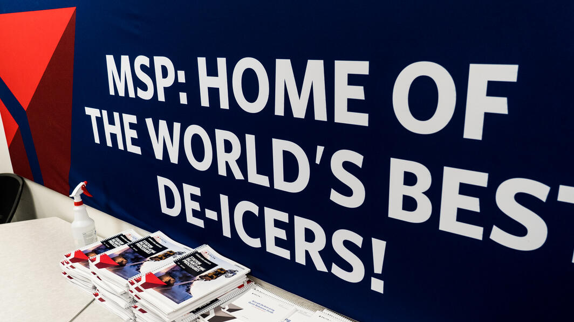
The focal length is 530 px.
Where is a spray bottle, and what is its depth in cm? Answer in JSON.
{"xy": [82, 218], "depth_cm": 195.1}
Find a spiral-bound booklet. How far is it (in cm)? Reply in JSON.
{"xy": [189, 281], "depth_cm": 154.6}
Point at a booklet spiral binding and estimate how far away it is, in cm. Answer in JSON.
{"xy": [216, 303], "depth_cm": 152.0}
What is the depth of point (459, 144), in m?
1.144
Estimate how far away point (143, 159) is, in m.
1.845
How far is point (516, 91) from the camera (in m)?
1.058
